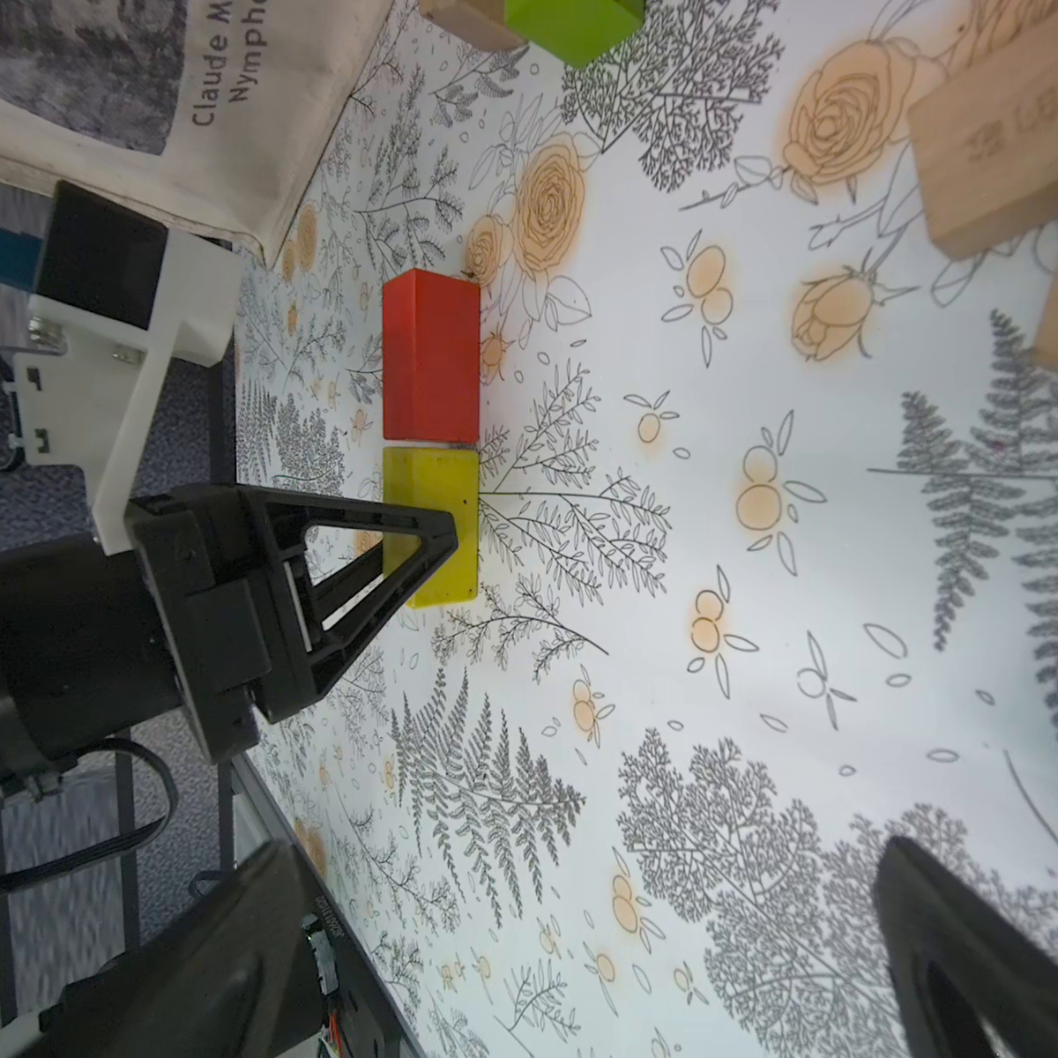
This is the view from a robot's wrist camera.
closest to cam between the yellow block @ 426,475 and the green block @ 567,34?
=> the green block
the red block @ 432,306 broader than 2 inches
Yes or no?
=> no
